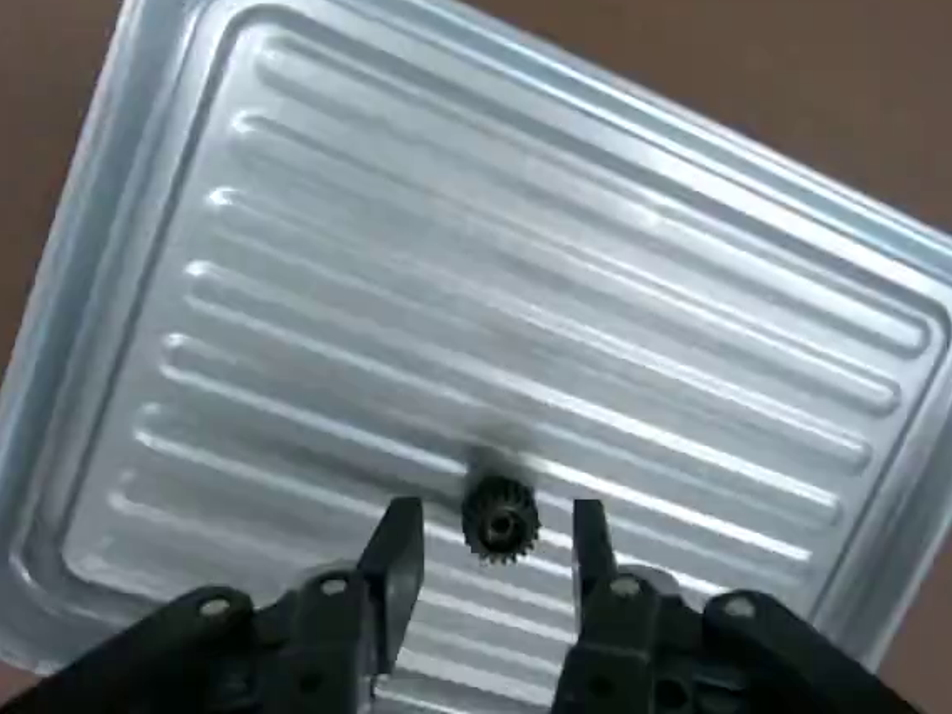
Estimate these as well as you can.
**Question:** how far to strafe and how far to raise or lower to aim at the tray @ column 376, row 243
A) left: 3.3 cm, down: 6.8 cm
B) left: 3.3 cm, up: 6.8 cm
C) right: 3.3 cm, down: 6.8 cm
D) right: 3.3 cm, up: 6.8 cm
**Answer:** B

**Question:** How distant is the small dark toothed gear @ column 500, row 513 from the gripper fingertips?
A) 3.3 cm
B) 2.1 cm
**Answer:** B

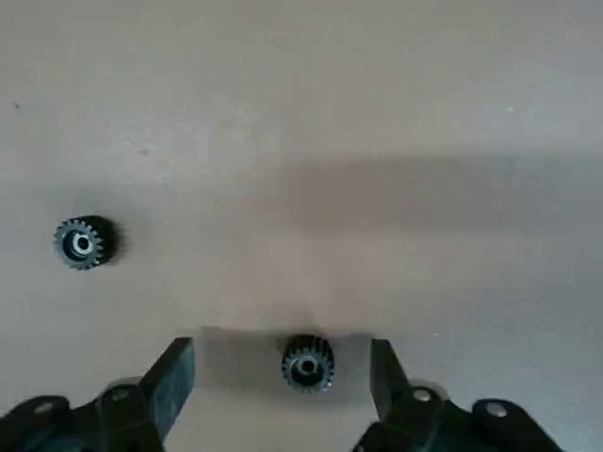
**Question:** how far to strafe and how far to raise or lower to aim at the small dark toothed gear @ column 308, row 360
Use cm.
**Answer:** right: 1.1 cm, down: 0.2 cm

